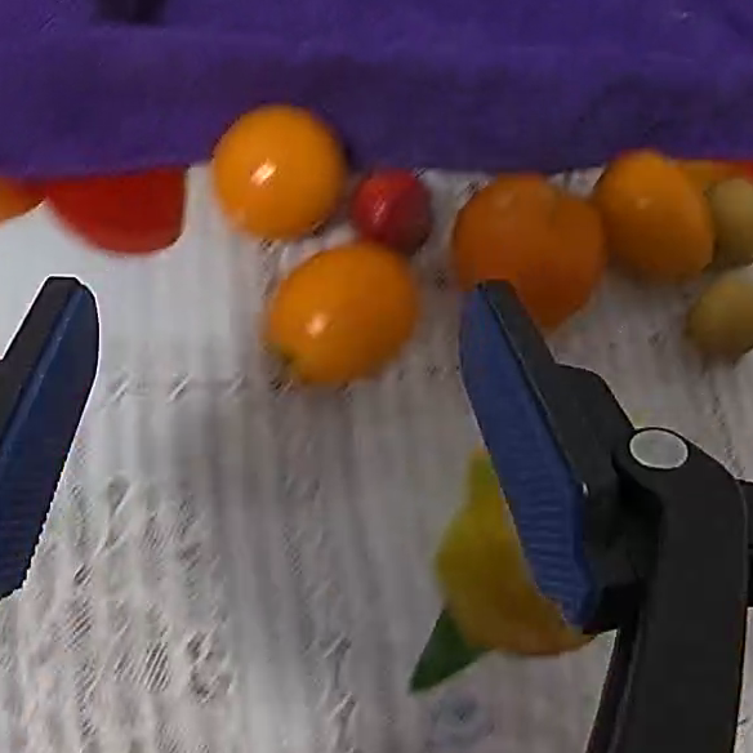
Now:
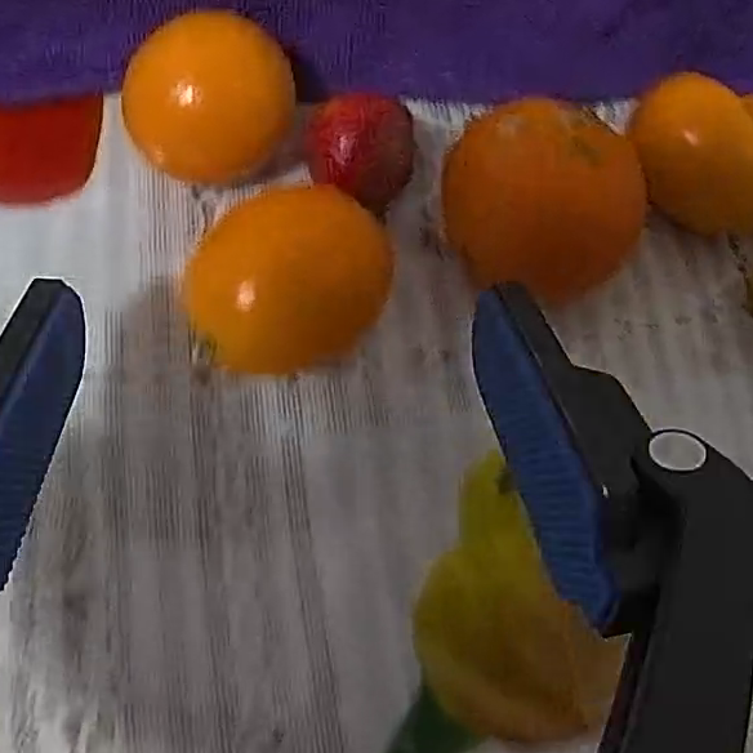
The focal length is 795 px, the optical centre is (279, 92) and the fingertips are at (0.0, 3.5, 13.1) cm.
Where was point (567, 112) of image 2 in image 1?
[549, 184]
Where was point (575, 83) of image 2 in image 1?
[556, 158]
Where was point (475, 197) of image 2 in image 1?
[477, 248]
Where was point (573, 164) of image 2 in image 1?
[552, 227]
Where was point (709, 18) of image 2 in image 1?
[666, 106]
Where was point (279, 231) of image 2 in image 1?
[340, 278]
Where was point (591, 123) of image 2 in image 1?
[566, 192]
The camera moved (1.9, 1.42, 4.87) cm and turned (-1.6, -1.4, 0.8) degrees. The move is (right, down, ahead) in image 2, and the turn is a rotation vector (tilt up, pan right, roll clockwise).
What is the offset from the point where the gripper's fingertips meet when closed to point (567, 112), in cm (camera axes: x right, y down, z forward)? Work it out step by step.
Match in image 1: (549, 184)
Lens distortion: too large to triangulate
Depth ≈ 14.7 cm
Right of the camera ≈ 5.6 cm
Down from the camera ≈ 0.4 cm
Offset = (right, down, depth) - fingertips = (5.6, 0.4, 14.7) - (0.0, 3.5, 13.1) = (5.6, -3.1, 1.6) cm
Would closing now pinch that exact spot? no
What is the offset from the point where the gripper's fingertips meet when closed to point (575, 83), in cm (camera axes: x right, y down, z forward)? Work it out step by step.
Match in image 1: (556, 158)
Lens distortion: too large to triangulate
Depth ≈ 18.0 cm
Right of the camera ≈ 7.0 cm
Down from the camera ≈ -0.2 cm
Offset = (right, down, depth) - fingertips = (7.0, -0.2, 18.0) - (0.0, 3.5, 13.1) = (7.0, -3.7, 4.9) cm
Would closing now pinch that exact spot? no
